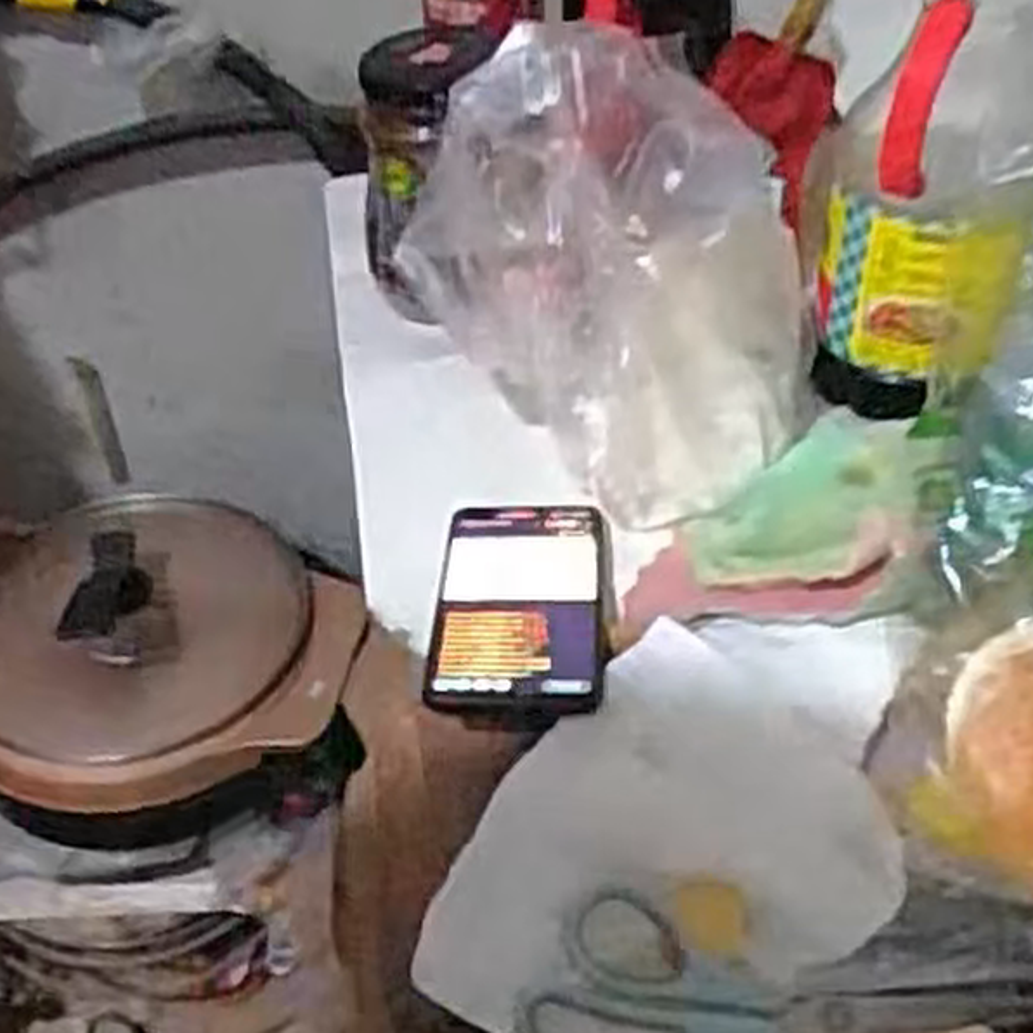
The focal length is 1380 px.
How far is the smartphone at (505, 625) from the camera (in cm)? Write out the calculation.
Edge pixels: (515, 506), (515, 716)
Physical span across the line of sight ≈ 9.1 cm
Span in the image = 716 - 506 = 210 px
Depth = focal length · physical span / span in the image = 1380 · 9.1 / 210 = 59.8 cm
